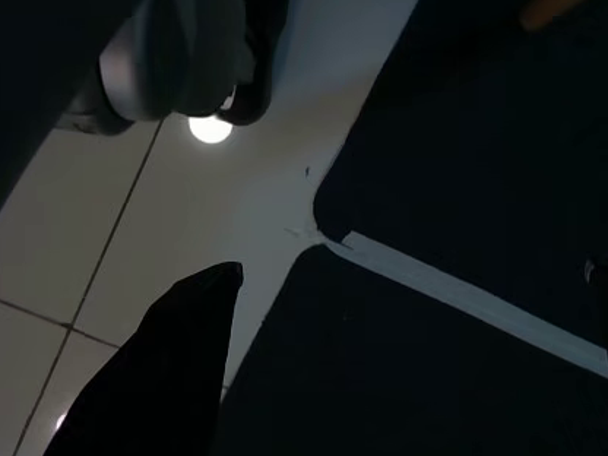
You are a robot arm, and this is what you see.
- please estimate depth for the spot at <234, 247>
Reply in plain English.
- Looks like 668 millimetres.
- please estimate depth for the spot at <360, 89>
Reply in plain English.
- Looks like 605 millimetres.
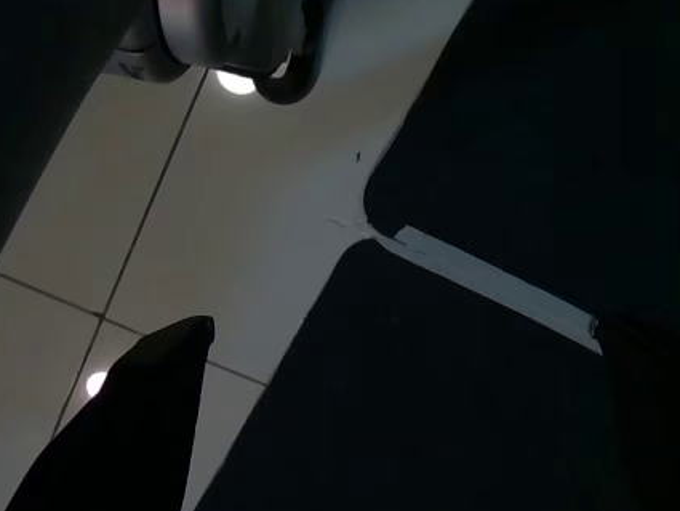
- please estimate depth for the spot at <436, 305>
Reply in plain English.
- Looks like 672 millimetres.
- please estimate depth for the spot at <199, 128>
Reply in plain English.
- Looks like 600 millimetres.
